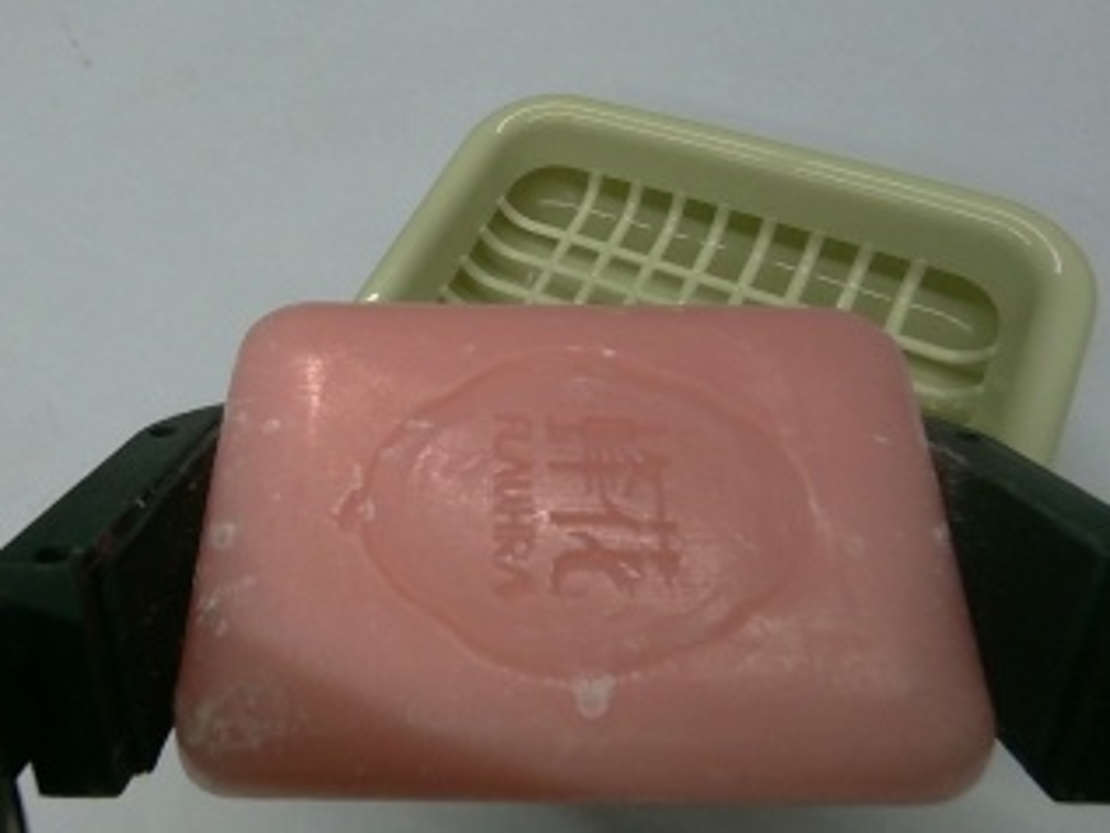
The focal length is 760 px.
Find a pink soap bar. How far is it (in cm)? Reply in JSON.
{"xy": [579, 579], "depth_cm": 6.9}
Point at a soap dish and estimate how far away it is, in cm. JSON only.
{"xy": [600, 201], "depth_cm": 17.2}
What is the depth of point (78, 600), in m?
0.063
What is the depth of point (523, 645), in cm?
6.7
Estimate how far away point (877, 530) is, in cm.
7.2
